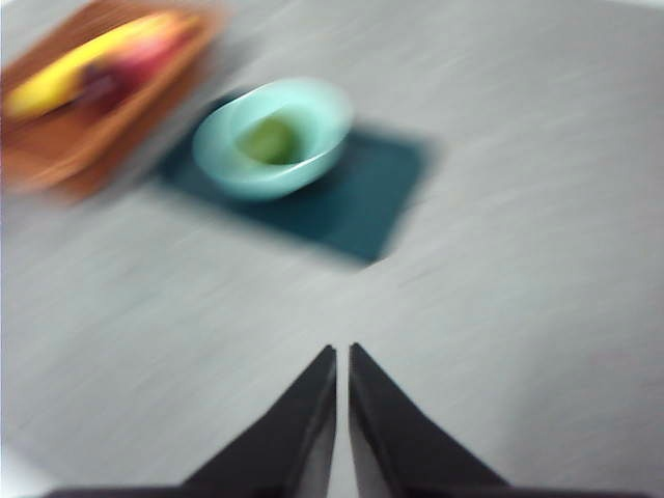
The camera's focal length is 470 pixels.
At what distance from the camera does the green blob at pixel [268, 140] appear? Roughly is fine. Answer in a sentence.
Its depth is about 43 centimeters.
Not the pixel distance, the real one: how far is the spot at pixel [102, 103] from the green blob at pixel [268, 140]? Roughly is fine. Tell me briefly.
Somewhere around 21 centimeters.
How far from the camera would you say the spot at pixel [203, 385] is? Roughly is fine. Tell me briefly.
Approximately 36 centimeters.
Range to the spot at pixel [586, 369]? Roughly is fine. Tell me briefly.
Maybe 35 centimeters.
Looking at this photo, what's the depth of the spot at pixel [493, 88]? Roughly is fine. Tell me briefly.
Somewhere near 54 centimeters.
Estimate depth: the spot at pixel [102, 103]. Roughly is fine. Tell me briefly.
Depth: 50 centimeters.
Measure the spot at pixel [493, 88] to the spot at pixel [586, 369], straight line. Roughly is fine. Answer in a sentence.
It's about 33 centimeters.
